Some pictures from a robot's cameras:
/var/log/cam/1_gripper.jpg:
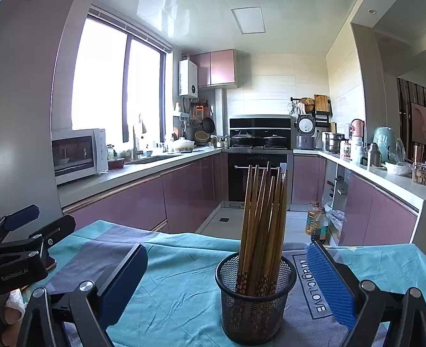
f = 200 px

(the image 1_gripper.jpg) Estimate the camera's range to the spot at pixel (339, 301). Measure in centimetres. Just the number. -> 6.2
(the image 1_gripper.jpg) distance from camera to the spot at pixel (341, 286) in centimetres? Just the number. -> 6.3
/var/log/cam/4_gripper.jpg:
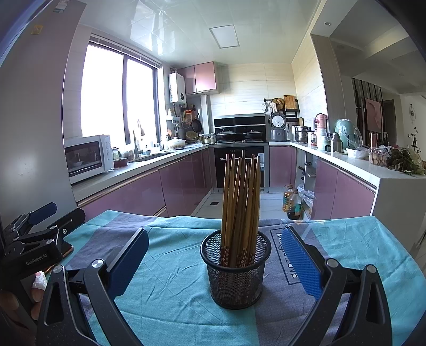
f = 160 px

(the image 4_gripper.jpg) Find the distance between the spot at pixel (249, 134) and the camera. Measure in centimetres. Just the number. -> 235.6
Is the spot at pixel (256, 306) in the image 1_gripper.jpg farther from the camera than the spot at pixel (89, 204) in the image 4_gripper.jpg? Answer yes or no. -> No.
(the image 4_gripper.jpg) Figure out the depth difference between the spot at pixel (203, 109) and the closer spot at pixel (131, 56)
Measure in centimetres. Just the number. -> 130.7
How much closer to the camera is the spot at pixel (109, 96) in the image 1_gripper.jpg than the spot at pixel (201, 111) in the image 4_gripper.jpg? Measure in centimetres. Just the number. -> 120.6
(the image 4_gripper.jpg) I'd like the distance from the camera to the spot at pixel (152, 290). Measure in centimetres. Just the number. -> 21.9
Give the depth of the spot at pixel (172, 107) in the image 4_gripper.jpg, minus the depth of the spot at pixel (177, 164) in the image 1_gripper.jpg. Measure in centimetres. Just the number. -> 85.3
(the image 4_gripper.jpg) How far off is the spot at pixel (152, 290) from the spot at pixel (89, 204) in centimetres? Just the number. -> 59.3
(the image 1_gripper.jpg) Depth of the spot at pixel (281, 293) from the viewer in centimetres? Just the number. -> 15.0
